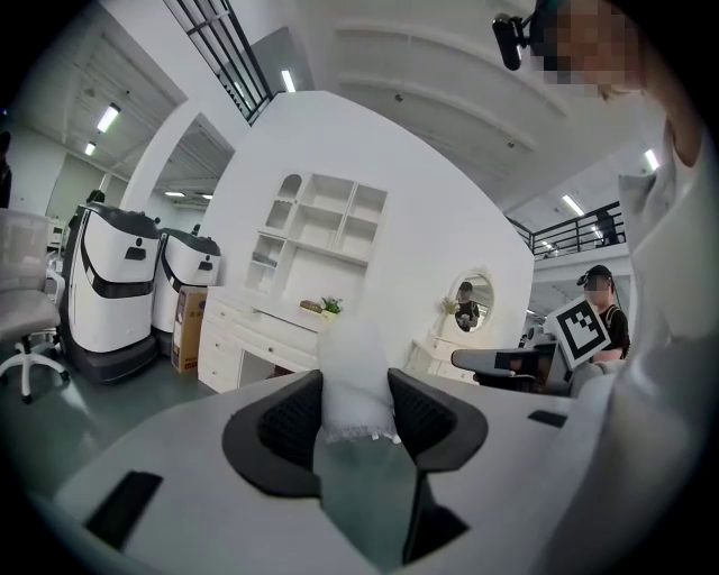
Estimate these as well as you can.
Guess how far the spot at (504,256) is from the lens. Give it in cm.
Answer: 149.3 cm
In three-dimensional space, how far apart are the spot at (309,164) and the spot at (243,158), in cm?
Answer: 100.6 cm
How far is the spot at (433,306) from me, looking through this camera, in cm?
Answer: 148.3 cm
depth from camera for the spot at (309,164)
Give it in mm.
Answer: 1563 mm
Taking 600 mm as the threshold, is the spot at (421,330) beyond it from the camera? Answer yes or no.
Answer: yes
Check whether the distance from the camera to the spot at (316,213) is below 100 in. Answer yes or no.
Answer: yes
